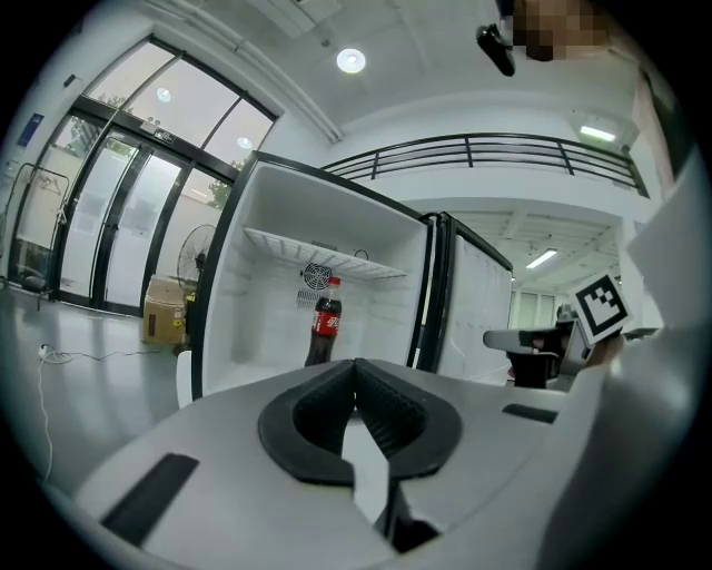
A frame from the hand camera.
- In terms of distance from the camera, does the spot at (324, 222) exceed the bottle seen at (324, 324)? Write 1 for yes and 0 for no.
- 1
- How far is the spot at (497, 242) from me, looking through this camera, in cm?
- That's 282.5 cm.
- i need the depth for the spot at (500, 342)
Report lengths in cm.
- That's 16.0 cm.
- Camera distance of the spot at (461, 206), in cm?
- Depth: 196.0 cm.
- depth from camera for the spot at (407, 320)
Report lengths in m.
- Estimated at 0.355 m.
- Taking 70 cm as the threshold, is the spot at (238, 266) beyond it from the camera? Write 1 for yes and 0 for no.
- 0
